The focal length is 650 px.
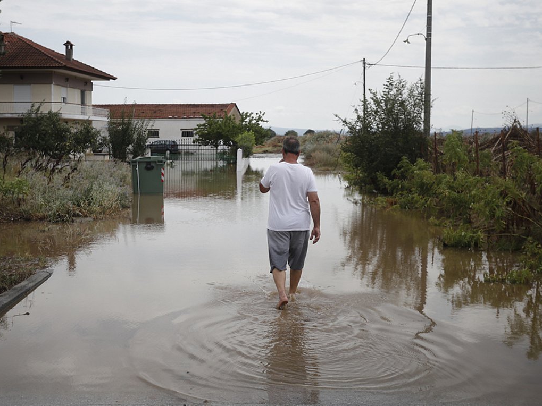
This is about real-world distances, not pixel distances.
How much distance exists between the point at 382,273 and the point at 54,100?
37.0 meters

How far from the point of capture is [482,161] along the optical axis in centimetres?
1352

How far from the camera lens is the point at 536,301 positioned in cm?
774

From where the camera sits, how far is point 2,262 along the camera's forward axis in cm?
932

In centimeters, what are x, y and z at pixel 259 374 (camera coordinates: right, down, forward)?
(-9, 140, 526)

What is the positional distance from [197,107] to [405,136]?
56657 mm

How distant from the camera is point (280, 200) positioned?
23.7ft

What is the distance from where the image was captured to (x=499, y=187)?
1006 centimetres

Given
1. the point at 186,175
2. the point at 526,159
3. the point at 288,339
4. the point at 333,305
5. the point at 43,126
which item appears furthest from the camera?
the point at 186,175

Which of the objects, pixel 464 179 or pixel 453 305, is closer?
pixel 453 305

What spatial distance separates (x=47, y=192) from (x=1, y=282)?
7046 millimetres

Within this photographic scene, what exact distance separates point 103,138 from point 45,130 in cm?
1047

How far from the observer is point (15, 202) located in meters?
13.9

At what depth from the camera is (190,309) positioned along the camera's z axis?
7.24 m

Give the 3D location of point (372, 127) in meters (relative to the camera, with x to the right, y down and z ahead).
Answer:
(3.26, -2.44, 20.82)

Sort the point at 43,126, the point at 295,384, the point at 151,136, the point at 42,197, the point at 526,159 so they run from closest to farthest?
the point at 295,384 < the point at 526,159 < the point at 42,197 < the point at 43,126 < the point at 151,136

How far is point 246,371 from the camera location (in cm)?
533

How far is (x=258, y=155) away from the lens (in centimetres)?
6469

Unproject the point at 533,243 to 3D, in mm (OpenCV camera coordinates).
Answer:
(3927, 609, 9665)

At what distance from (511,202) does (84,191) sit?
9893 mm

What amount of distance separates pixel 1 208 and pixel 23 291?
6.66 m

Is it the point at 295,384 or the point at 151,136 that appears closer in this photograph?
the point at 295,384

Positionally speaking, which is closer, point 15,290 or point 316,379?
point 316,379
